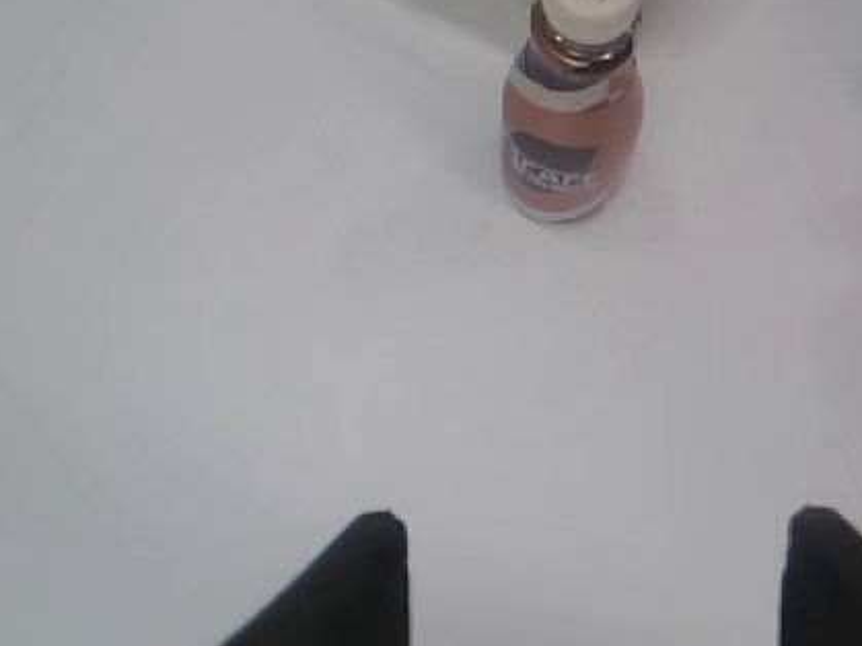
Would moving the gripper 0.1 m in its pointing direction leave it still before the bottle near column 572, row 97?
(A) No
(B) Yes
B
